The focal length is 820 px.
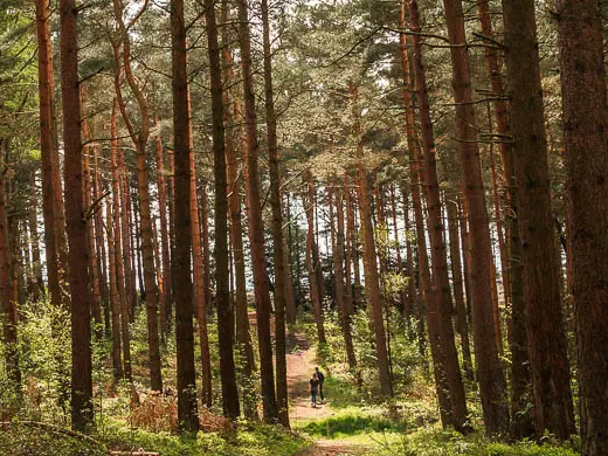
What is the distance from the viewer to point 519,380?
512 inches

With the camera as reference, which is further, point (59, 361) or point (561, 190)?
point (561, 190)

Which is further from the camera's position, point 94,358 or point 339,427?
point 339,427

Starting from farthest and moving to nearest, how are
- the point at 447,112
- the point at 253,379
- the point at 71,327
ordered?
1. the point at 253,379
2. the point at 447,112
3. the point at 71,327

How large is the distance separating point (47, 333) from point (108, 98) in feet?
58.3

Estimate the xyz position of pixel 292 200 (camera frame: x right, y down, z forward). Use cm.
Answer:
(-82, -210, 6276)

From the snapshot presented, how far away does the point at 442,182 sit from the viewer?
31.1m

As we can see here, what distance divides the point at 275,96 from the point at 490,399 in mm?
15692

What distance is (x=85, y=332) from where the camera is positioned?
1521 centimetres

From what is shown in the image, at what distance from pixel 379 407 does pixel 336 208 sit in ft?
76.3

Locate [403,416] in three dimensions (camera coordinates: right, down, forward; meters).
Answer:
(3.15, 5.94, 25.57)

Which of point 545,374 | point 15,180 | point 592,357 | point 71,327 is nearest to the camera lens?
point 592,357

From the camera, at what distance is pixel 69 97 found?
15047mm

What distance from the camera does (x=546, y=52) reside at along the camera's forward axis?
20717 millimetres

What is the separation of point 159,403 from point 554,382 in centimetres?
1038

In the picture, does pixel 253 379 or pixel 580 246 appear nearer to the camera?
pixel 580 246

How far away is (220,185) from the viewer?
19056 millimetres

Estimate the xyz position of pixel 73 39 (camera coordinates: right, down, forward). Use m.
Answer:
(-4.13, -3.39, 14.82)

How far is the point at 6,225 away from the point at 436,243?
11.8 m

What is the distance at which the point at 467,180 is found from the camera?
49.9ft

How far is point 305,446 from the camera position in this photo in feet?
70.0

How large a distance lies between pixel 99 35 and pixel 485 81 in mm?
11414

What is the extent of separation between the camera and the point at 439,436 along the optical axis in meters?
16.9
